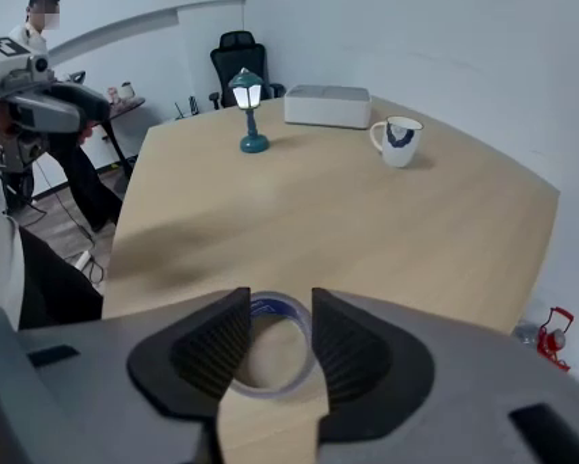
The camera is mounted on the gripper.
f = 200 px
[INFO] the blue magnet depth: Not visible
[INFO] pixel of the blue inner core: (281,310)
